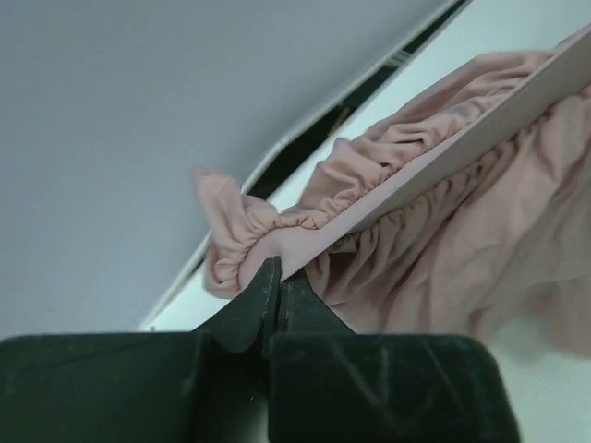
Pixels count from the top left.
Which is the closer of the two, pixel x=128, y=273 or pixel x=21, y=132?
a: pixel x=128, y=273
b: pixel x=21, y=132
-> b
In this image, is pixel x=398, y=103 over 30 cm away from the camera?
a: Yes
b: No
-> a
Of pixel x=235, y=330 and pixel x=179, y=137, which one is farther from the camera?
a: pixel x=235, y=330
b: pixel x=179, y=137
-> b
Find the depth of pixel x=126, y=209.
a: 47 cm
b: 179 cm
c: 91 cm
-> a
Tell me the distance from the viewpoint to pixel x=65, y=298.
a: 29 cm
b: 48 cm
-> b
I want to know how far pixel x=126, y=209 is from pixel x=128, y=273.
a: 6 cm
b: 12 cm
-> b
